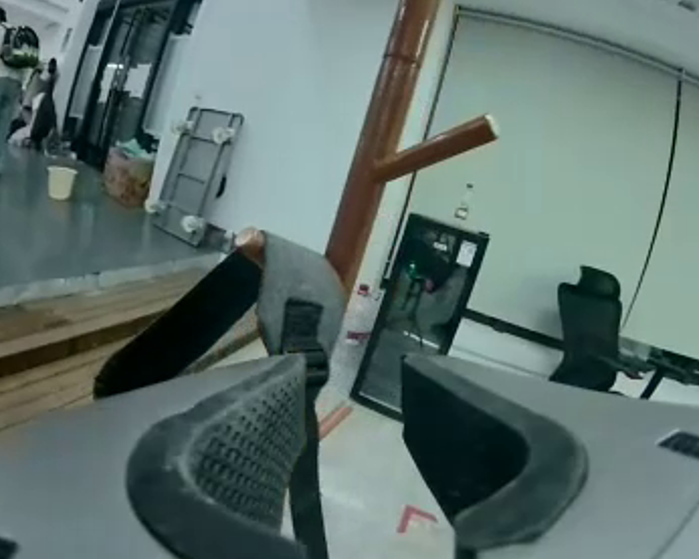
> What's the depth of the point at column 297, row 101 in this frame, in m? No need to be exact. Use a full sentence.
Relative to the camera, the point at column 297, row 101 sits at a depth of 1.94 m.
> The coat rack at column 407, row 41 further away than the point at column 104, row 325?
no
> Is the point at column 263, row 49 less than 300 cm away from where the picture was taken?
yes
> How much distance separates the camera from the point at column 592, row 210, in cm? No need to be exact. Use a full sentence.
The camera is separated from the point at column 592, row 210 by 164 cm.
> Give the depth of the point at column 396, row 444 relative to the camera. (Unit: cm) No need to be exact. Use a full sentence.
Along the camera's viewing axis, the point at column 396, row 444 is 151 cm out.
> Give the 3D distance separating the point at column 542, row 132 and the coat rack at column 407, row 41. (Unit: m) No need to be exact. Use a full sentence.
distance from the point at column 542, row 132 to the coat rack at column 407, row 41 is roughly 2.05 m
